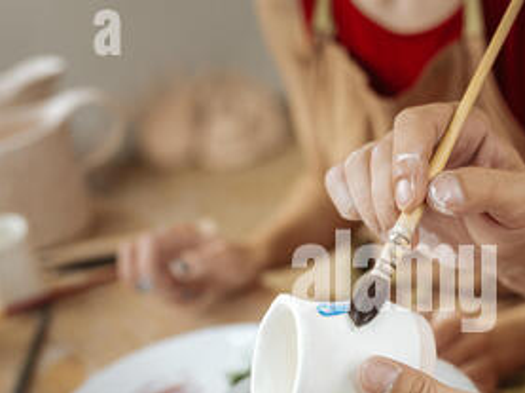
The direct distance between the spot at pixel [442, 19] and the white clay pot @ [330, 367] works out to 39.8 cm.
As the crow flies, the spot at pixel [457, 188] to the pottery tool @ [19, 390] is 40.3 cm.
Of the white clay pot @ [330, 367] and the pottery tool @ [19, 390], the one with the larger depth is the pottery tool.
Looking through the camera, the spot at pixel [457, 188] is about 59.2 cm away.
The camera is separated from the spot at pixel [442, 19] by 87.7 cm.
